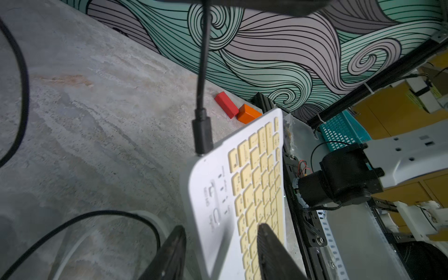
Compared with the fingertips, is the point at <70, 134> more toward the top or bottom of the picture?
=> The point at <70, 134> is closer to the top edge than the fingertips.
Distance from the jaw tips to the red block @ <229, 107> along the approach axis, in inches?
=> Something like 11.5 inches.
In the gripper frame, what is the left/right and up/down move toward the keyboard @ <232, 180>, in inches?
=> Shift 0.3 inches to the right and 1.1 inches up.
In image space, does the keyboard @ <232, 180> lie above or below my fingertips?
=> In the image, the keyboard @ <232, 180> is above the fingertips.
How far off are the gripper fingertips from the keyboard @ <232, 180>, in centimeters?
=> The gap is 3.1 centimeters.
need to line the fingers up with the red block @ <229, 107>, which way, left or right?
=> For the red block @ <229, 107>, it's right.
